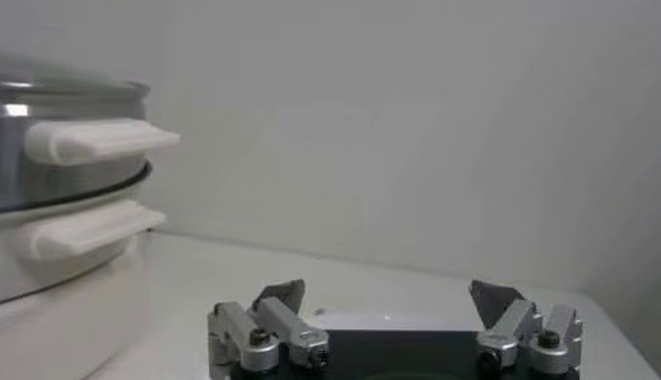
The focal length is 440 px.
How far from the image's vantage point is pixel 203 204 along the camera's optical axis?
2.136ft

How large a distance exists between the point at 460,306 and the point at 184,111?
450mm

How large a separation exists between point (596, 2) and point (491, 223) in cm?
29.6

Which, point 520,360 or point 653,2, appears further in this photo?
point 653,2

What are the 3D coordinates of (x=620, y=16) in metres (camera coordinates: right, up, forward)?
(0.341, 0.204, 0.481)

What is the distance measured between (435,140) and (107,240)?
0.399m

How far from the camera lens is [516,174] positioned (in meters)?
0.548

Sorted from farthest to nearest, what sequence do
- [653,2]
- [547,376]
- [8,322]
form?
[653,2]
[8,322]
[547,376]

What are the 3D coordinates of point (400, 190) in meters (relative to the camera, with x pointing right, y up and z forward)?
(0.095, 0.000, 0.585)

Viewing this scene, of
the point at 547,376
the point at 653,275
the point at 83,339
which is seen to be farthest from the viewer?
the point at 653,275

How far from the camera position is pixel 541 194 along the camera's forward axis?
547 millimetres

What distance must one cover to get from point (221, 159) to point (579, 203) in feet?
1.596

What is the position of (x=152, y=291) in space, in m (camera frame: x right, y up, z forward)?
(-0.197, -0.112, 0.503)

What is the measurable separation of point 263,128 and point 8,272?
37.5 centimetres

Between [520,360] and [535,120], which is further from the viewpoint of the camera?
[535,120]

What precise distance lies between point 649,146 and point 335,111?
39.9cm

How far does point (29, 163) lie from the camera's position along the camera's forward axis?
267 millimetres

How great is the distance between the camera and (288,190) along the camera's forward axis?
618mm

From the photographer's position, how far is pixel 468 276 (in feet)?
1.939

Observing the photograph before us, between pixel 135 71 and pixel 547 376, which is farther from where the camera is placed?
pixel 135 71

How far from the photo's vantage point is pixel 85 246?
0.275 meters

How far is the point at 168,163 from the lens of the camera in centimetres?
64.8

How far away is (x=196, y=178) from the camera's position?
0.644 metres
